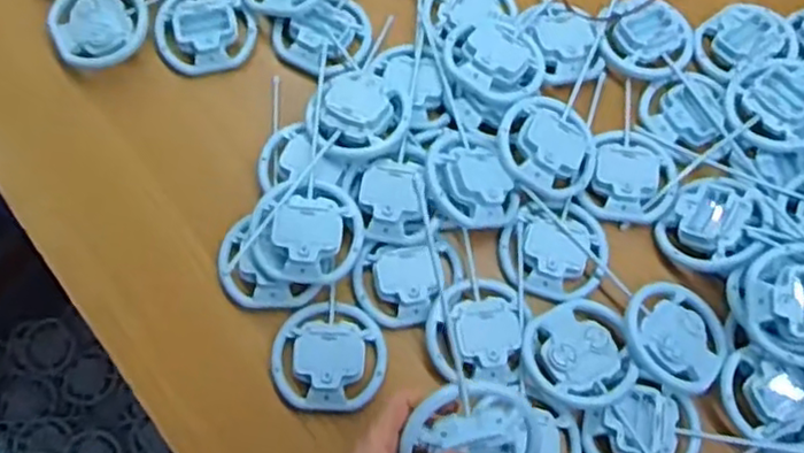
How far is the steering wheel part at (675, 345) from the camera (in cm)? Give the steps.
Edges: (678, 284), (678, 392)
Physical span ≈ 10.0 cm
Span in pixels = 392 - 284 = 108 px
Focal length ≈ 750 px
Depth = focal length · physical span / span in pixels = 750 · 10.0 / 108 = 69.4 cm
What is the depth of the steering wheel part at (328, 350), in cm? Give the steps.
Edges: (270, 357), (387, 357)
Physical span ≈ 10.8 cm
Span in pixels = 387 - 270 = 117 px
Depth = focal length · physical span / span in pixels = 750 · 10.8 / 117 = 69.2 cm
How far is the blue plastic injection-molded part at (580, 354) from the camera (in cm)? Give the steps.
Edges: (524, 367), (637, 367)
Physical span ≈ 10.4 cm
Span in pixels = 637 - 524 = 113 px
Depth = focal length · physical span / span in pixels = 750 · 10.4 / 113 = 69.0 cm
